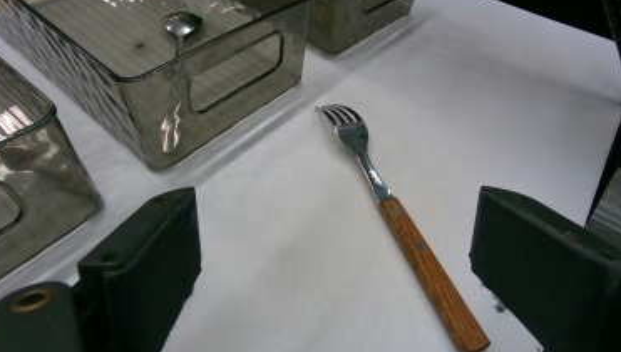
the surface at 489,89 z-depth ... 34 cm
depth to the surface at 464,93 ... 33 cm
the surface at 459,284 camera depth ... 21 cm
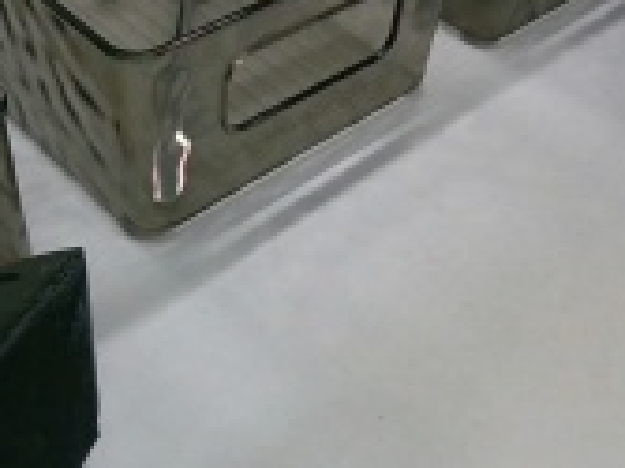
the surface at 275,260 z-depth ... 28 cm
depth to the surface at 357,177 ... 31 cm
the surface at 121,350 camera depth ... 25 cm
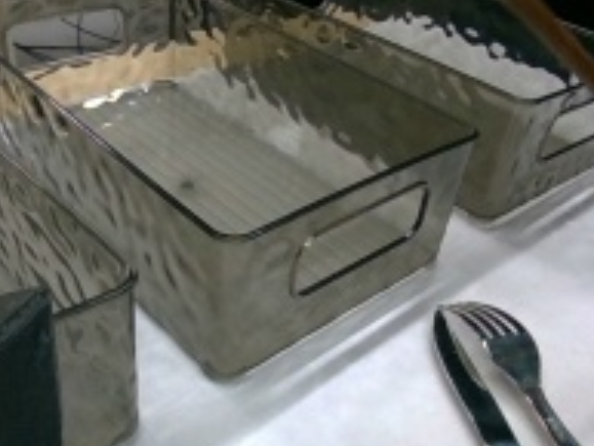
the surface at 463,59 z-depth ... 53 cm
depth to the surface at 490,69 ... 52 cm
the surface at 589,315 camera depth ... 33 cm
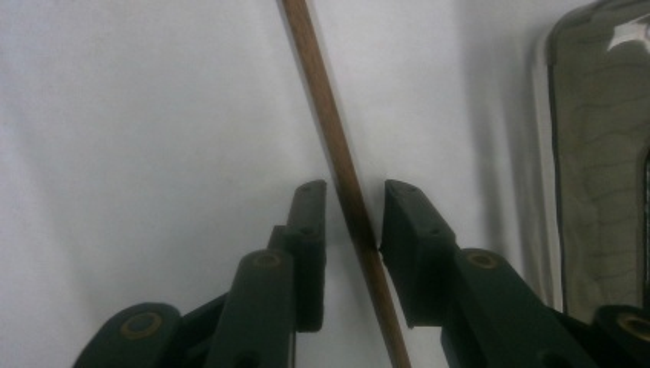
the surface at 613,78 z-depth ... 8 cm
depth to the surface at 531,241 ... 12 cm
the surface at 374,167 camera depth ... 11 cm
